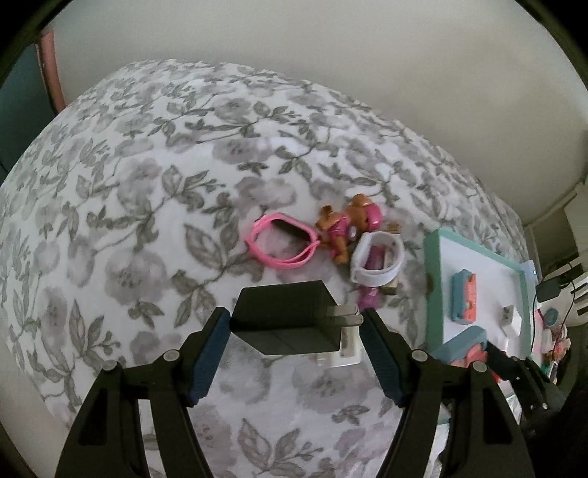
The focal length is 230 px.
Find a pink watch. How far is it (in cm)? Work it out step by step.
Position in the image: (286, 223)
Opposite edges: (253, 225), (309, 259)
Size in pixels = sqrt((309 - 253)**2 + (259 - 225)**2) = 66 px
Physical size ~ 6.1 cm
Distance = focal length * physical size / size in pixels = 230 * 6.1 / 66 = 21.3 cm
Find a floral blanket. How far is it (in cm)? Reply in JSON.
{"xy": [129, 208], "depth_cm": 20.1}
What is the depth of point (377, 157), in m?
0.313
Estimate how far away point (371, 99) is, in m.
0.403
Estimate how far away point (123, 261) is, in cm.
17.9
